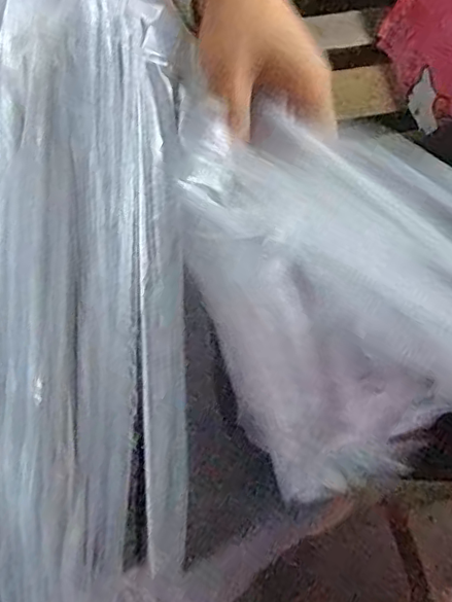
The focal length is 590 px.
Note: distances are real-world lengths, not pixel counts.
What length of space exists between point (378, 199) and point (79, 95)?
0.148 metres

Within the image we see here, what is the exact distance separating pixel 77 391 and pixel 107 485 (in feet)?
0.125

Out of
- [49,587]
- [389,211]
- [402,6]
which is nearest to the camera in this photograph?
[49,587]

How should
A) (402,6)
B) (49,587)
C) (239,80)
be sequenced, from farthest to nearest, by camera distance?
(402,6) → (239,80) → (49,587)

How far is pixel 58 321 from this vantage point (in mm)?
249

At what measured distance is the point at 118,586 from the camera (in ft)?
0.772

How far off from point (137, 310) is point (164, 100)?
0.107 meters

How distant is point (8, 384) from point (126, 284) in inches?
2.51

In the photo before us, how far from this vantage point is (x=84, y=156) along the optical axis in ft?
0.870

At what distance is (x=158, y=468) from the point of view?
24.3 cm

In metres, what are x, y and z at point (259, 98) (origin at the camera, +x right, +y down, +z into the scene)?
(0.018, -0.111, 0.315)

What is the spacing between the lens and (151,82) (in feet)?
0.919

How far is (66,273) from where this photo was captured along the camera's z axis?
0.253m

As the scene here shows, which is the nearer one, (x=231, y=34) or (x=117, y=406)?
(x=117, y=406)

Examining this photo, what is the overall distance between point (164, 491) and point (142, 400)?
0.116 feet

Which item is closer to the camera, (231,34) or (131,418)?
(131,418)

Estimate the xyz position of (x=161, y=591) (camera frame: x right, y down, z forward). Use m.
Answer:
(-0.026, 0.108, 0.235)

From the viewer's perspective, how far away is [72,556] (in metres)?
0.232

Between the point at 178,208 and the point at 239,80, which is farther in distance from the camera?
the point at 239,80

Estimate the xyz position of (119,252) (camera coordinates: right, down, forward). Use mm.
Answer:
(-48, -22, 258)

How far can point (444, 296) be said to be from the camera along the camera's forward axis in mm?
237

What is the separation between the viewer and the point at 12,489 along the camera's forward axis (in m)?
0.229

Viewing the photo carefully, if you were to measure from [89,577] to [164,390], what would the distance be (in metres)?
0.074
